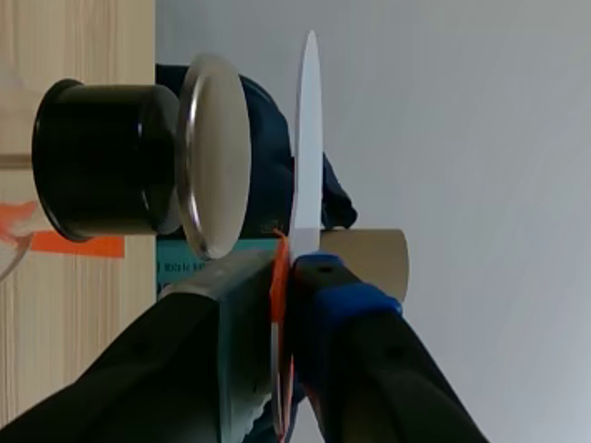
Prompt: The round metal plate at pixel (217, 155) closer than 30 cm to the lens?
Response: Yep.

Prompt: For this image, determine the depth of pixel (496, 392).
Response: 142.0 cm.

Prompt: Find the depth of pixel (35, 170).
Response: 15.1 cm.

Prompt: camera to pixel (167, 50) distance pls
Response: 102.9 cm.

